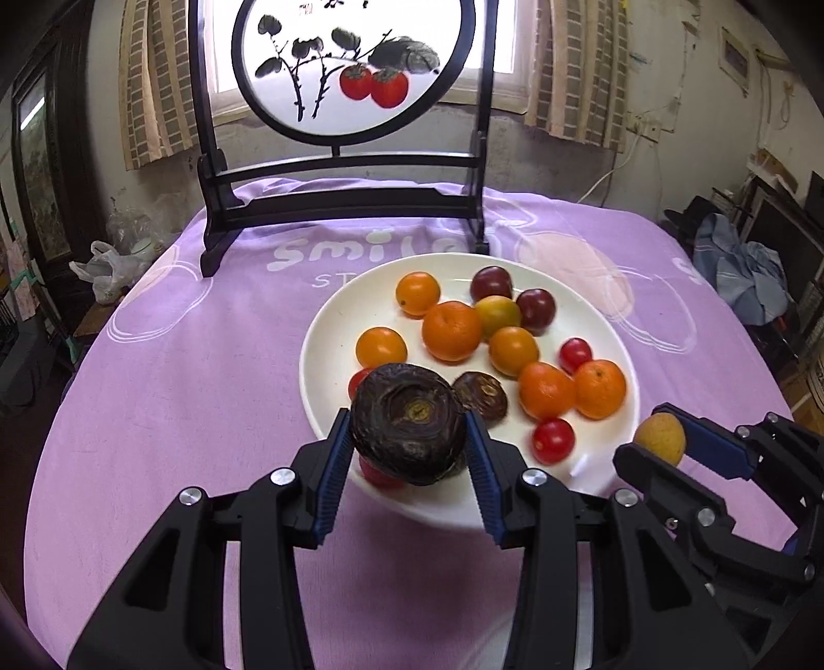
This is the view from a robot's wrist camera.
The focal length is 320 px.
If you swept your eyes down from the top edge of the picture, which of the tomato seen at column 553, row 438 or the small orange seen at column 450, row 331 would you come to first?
the small orange
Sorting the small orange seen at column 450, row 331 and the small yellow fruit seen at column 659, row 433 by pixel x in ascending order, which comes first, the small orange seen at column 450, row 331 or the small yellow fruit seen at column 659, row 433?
the small orange
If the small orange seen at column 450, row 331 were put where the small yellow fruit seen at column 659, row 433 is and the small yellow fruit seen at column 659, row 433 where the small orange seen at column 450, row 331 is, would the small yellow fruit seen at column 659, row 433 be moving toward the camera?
no
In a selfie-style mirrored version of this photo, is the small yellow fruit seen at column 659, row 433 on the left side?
yes
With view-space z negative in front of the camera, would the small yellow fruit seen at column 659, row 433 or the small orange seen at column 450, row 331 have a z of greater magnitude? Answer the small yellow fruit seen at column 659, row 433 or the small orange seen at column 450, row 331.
the small orange
